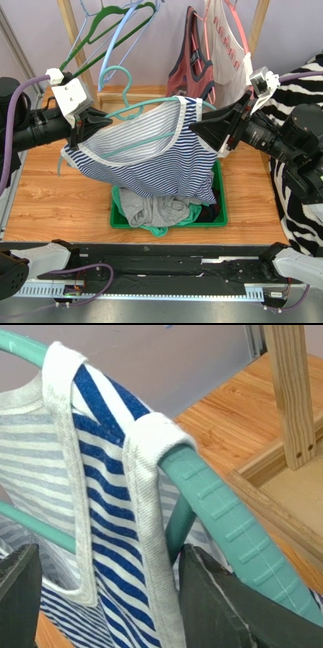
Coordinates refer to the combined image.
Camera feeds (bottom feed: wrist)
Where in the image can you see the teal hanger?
(237,529)

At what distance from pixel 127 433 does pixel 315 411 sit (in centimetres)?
76.6

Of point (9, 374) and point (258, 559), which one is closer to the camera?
point (258, 559)

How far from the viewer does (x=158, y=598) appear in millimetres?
157

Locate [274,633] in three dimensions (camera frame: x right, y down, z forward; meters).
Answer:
(0.018, 0.024, 0.080)

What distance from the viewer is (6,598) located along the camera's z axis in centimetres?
9.7

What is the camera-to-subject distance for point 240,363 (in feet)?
3.443

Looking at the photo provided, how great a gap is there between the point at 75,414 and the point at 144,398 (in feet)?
2.702

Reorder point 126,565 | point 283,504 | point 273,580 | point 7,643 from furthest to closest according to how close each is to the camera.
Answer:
point 283,504, point 126,565, point 273,580, point 7,643

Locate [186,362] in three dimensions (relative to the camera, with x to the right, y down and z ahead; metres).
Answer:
(0.048, -0.246, 0.967)

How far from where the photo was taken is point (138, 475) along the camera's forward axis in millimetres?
130

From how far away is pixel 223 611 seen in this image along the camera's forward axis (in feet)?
0.301

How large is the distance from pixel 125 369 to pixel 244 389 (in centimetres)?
23.2

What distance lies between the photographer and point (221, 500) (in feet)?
0.399

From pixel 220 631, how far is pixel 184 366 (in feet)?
3.015

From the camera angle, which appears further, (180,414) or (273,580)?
(180,414)

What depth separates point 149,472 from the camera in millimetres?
128

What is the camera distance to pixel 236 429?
870mm
